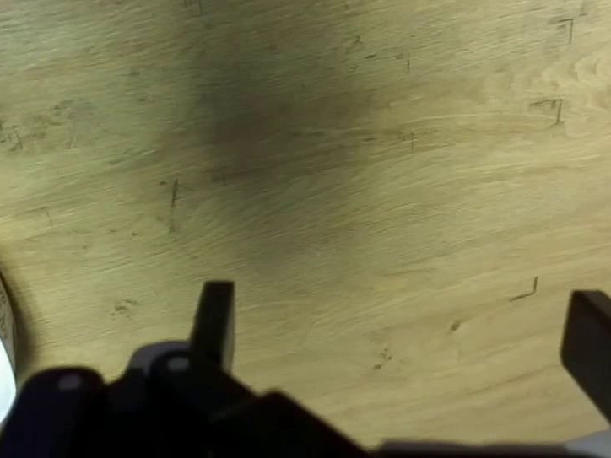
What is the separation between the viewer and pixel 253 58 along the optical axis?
39.7 centimetres

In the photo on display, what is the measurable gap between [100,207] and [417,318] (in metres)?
0.301

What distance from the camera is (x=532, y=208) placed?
0.537 metres

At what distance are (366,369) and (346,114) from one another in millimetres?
262

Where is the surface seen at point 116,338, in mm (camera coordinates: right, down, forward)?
(-150, 87, 481)

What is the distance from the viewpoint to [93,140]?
393 mm

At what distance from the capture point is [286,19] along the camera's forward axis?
390 millimetres

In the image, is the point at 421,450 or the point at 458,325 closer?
the point at 421,450

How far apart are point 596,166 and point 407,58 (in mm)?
211

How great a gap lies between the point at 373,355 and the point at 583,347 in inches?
17.12

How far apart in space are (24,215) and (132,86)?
11.5 centimetres

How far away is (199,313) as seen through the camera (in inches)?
5.31

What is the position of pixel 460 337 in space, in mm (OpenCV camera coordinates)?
(148, 105, 601)

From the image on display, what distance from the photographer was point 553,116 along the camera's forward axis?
1.612ft

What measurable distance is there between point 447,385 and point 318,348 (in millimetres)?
166

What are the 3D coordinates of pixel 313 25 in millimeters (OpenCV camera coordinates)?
(5, -128, 397)

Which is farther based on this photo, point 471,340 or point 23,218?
point 471,340

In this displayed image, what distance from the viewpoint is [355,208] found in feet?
1.584

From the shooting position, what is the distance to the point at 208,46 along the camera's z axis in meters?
0.384

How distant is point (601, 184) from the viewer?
1.785 feet

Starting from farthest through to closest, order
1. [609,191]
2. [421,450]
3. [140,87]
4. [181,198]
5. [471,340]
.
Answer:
1. [471,340]
2. [609,191]
3. [181,198]
4. [140,87]
5. [421,450]

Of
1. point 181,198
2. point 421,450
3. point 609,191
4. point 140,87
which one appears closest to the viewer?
point 421,450

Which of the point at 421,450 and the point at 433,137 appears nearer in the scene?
the point at 421,450
